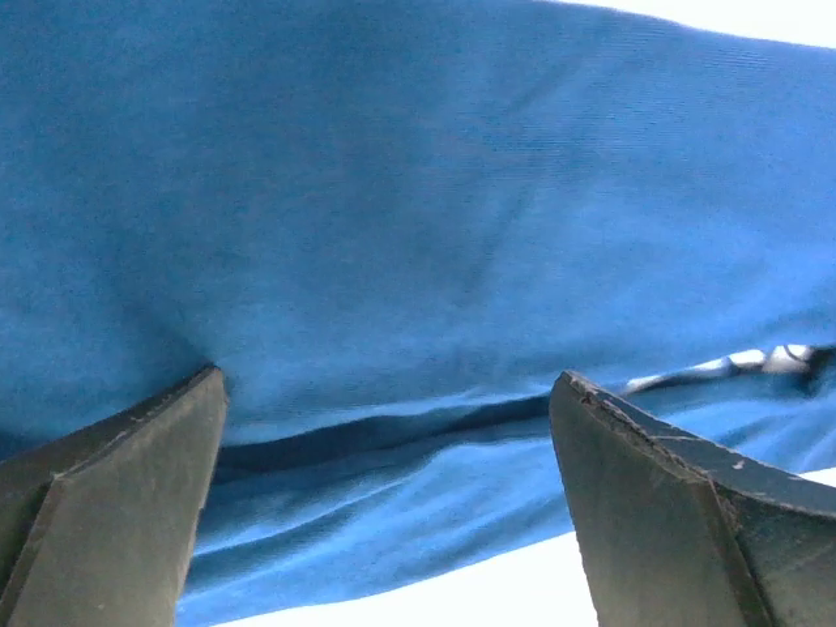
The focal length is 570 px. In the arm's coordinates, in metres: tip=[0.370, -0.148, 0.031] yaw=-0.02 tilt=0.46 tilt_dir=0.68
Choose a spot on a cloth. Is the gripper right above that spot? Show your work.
Cloth: pixel (396, 203)
Where the gripper would land: (362, 355)
Error right in the picture ≈ 0.009 m
Error up in the picture ≈ 0.045 m
Picture right, in the arm's axes = (cos(yaw), sin(yaw)) = (cos(-0.02), sin(-0.02)) = (1.000, -0.020)
Picture up, in the arm's axes = (-sin(yaw), cos(yaw)) = (0.020, 1.000)
Move = error right × picture right + error up × picture up = 0.009 × (1.000, -0.020) + 0.045 × (0.020, 1.000) = (0.010, 0.045) m
Goal = tip + move = (0.370, -0.148) + (0.010, 0.045) = (0.380, -0.103) m
Distance to move = √(0.010² + 0.045²) = 0.046 m
Lined up (within 0.02 m)? 0.046 ≥ 0.02, so no
